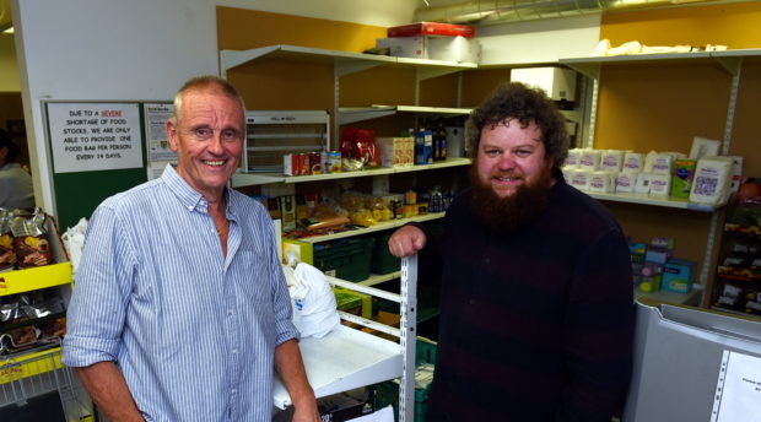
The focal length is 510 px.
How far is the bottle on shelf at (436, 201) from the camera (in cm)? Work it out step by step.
Endpoints: (436, 186), (436, 212)
Actual size ≈ 21.9 cm
Size in pixels = 212 − 186 = 26 px
Depth = focal length × actual size / size in pixels = 510 × 21.9 / 26 = 429.6 cm
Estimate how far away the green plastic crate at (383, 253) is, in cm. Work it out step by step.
Endpoints: (385, 232), (385, 274)
Actual size ≈ 32.0 cm
Size in pixels = 274 − 232 = 42 px
Depth = focal length × actual size / size in pixels = 510 × 32.0 / 42 = 388.6 cm
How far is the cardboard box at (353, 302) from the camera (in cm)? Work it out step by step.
Endpoints: (334, 287), (373, 317)
Actual size ≈ 22.6 cm
Size in pixels = √((373 − 334)² + (317 − 287)²) = 49 px
Depth = focal length × actual size / size in pixels = 510 × 22.6 / 49 = 235.2 cm
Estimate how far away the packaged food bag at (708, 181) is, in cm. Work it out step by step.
Endpoints: (717, 156), (708, 205)
Actual size ≈ 30.5 cm
Size in pixels = √((717 − 708)² + (205 − 156)²) = 50 px
Depth = focal length × actual size / size in pixels = 510 × 30.5 / 50 = 311.1 cm
